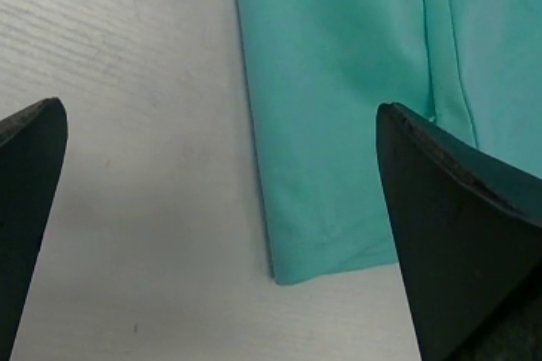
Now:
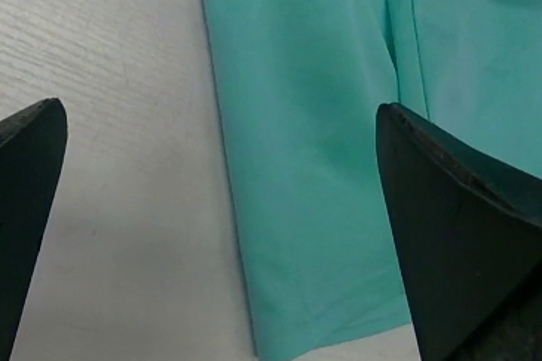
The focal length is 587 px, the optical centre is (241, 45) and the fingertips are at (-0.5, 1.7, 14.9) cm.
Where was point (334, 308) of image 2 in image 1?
[354, 232]
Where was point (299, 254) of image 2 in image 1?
[318, 177]
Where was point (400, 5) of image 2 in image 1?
out of view
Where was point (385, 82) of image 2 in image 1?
[411, 11]
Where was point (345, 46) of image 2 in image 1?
out of view
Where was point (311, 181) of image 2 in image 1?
[332, 105]
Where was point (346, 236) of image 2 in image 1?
[368, 161]
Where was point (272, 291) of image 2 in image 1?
[290, 211]
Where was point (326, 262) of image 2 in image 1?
[345, 186]
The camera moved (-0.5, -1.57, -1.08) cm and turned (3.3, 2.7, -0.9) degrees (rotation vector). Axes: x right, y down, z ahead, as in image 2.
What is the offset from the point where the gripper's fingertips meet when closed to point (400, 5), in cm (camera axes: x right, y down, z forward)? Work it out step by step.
Same point in image 1: out of view, so can't triangulate
Depth by eye ~ 30.2 cm
Right of the camera = (x - centre x) * depth / focal length = (400 - 241) * 30.2 / 587 = 8.2 cm
Down from the camera = (y - centre y) * depth / focal length = (5 - 45) * 30.2 / 587 = -2.1 cm
Offset = (right, down, depth) - fingertips = (8.2, -2.1, 30.2) - (-0.5, 1.7, 14.9) = (8.7, -3.8, 15.3) cm
Would closing now pinch that exact spot? no
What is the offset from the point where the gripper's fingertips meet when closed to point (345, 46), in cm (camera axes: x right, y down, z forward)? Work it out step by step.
Same point in image 1: out of view, so can't triangulate
Depth by eye ~ 28.1 cm
Right of the camera = (x - centre x) * depth / focal length = (345 - 241) * 28.1 / 587 = 5.0 cm
Down from the camera = (y - centre y) * depth / focal length = (46 - 45) * 28.1 / 587 = 0.0 cm
Offset = (right, down, depth) - fingertips = (5.0, 0.0, 28.1) - (-0.5, 1.7, 14.9) = (5.5, -1.7, 13.2) cm
Would closing now pinch that exact spot? no
